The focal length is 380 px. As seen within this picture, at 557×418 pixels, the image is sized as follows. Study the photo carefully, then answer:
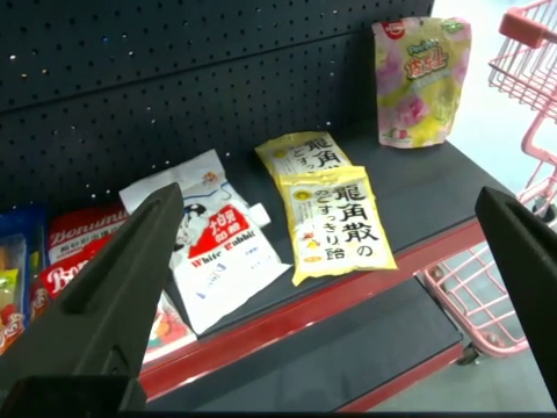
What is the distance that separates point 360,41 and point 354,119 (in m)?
0.138

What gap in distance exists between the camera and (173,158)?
0.595m

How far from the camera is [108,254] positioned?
0.313ft

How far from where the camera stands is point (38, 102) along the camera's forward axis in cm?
47.2

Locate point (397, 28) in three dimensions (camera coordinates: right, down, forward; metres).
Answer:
(0.180, -0.271, 0.563)

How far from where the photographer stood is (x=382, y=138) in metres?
0.641

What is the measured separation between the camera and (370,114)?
27.20 inches

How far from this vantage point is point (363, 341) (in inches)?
31.65

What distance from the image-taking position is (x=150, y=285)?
10.2 cm

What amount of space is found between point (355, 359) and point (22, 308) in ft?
1.970

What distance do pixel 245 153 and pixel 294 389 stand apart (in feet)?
1.548

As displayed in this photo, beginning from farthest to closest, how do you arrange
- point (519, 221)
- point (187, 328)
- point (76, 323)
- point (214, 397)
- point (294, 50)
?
point (214, 397), point (294, 50), point (187, 328), point (519, 221), point (76, 323)

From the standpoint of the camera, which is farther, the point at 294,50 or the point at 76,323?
the point at 294,50

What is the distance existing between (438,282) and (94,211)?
0.719 m

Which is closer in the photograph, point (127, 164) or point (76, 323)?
point (76, 323)

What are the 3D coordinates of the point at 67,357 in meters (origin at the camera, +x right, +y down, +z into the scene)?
(-0.037, 0.027, 0.070)

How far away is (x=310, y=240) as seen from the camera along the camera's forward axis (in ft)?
1.581

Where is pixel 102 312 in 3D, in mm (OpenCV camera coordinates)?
(-36, 21, 80)

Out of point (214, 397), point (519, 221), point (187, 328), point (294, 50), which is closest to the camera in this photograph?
point (519, 221)

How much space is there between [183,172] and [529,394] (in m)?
0.912

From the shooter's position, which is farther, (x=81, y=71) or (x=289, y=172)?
(x=289, y=172)

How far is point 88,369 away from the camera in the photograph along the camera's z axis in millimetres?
71

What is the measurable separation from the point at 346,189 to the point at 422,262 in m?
0.149
